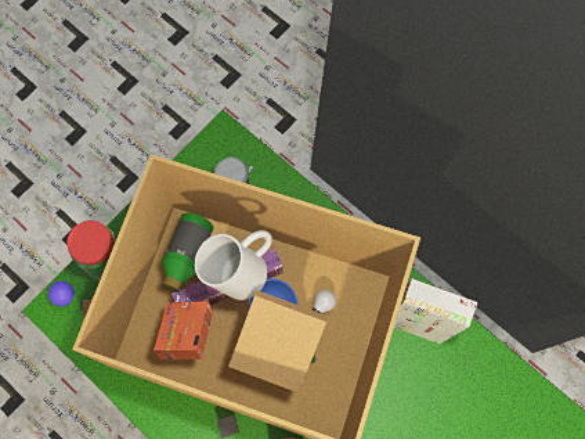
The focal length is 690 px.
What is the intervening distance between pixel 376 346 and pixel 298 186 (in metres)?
0.347

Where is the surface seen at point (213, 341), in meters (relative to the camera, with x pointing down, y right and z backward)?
(0.202, -0.131, -1.134)

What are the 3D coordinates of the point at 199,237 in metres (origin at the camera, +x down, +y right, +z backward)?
(0.029, -0.151, -1.117)

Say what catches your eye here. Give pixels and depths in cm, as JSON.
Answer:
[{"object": "mug", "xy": [226, 261], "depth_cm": 103.7}, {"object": "box", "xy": [184, 330], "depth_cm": 103.7}, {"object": "bottle", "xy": [184, 249], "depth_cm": 109.9}]

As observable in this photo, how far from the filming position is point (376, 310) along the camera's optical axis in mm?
1158

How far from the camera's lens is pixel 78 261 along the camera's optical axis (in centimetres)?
104.8

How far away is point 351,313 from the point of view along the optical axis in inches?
45.48

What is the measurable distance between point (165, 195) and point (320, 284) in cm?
29.8

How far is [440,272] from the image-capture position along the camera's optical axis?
2071 mm

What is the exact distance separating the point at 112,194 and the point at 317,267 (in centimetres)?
116.6

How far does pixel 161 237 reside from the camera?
1.178 meters

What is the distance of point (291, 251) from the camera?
1.185m

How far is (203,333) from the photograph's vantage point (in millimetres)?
1042

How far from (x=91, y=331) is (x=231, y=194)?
0.286 m

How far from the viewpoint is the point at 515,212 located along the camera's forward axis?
1.504 m
